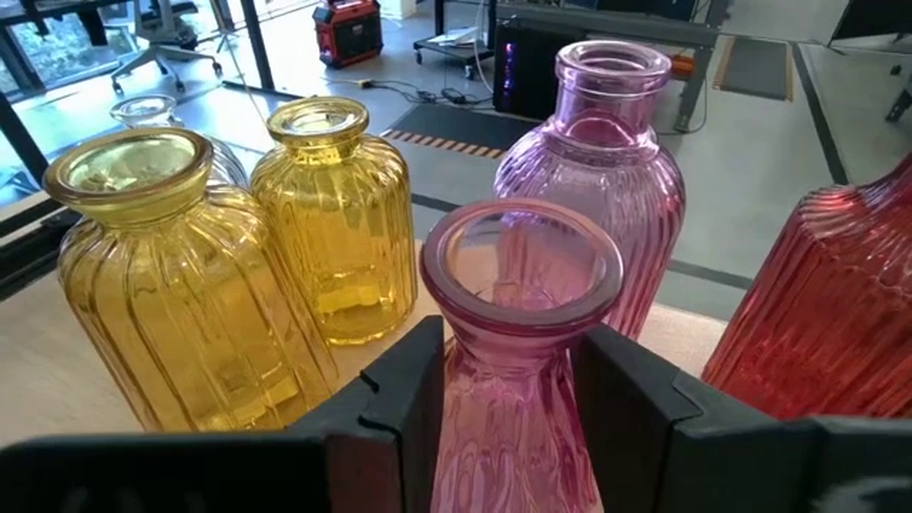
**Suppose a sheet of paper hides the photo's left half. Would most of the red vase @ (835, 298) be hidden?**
No

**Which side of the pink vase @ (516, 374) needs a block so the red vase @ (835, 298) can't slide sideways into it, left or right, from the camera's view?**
Right

